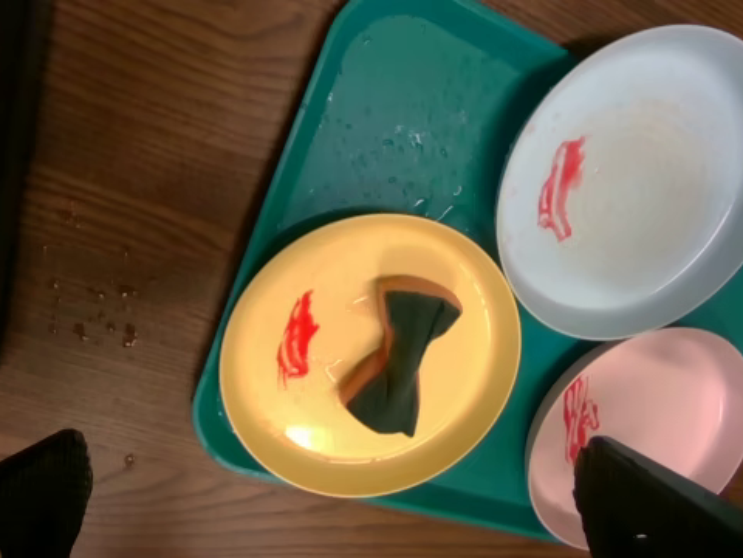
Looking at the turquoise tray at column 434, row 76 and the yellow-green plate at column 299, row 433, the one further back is the yellow-green plate.
